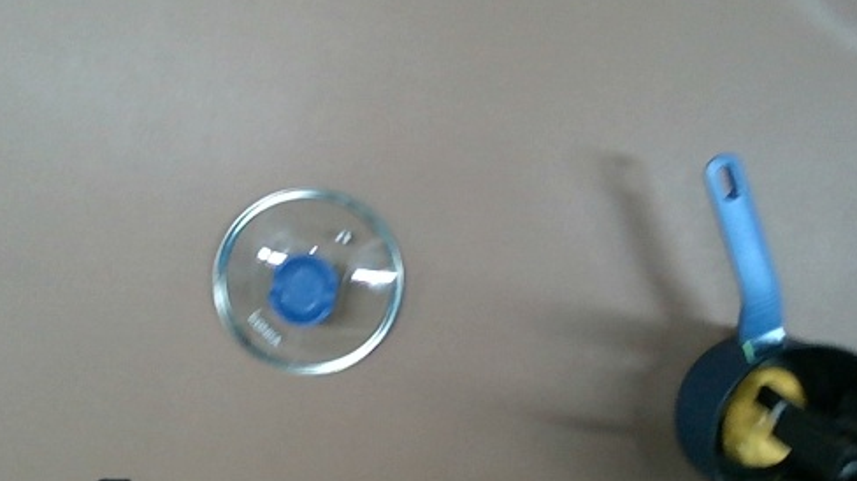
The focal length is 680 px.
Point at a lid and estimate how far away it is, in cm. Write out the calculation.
Location: (311, 281)
Opposite edges: (225, 237), (393, 321)
Span in the image = sqrt((393 - 225)^2 + (321 - 237)^2) = 188 px
Actual span: about 17.4 cm
Depth = focal length * actual span / span in the image = 680 * 17.4 / 188 = 62.9 cm
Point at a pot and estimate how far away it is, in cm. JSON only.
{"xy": [703, 415], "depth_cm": 59.3}
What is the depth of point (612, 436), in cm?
65.7
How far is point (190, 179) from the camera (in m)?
0.63
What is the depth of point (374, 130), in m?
0.62
